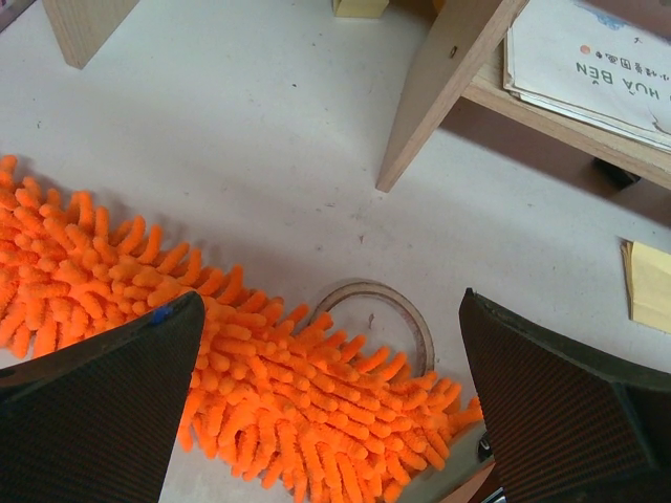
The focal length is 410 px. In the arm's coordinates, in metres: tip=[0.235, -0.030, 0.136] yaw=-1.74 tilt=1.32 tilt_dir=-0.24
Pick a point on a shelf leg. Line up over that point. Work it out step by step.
Shelf leg: pixel (469, 28)
Spot straight below the gripper: (289, 348)
Error right in the image ~ 0.077 m
Error up in the image ~ 0.163 m
Image right, in the arm's axes = (cos(yaw), sin(yaw)) = (cos(-1.74), sin(-1.74)) = (-0.168, -0.986)
Image up, in the arm's axes = (-sin(yaw), cos(yaw)) = (0.986, -0.168)
Move = error right * image right + error up * image up = 0.077 * (-0.168, -0.986) + 0.163 * (0.986, -0.168) = (0.148, -0.103) m
New position = tip + move = (0.235, -0.030) + (0.148, -0.103) = (0.383, -0.133) m
Length of the move = sqrt(0.148**2 + (-0.103)**2) = 0.180 m
Lined up already (within 0.02 m)? 0.180 >= 0.02, so no
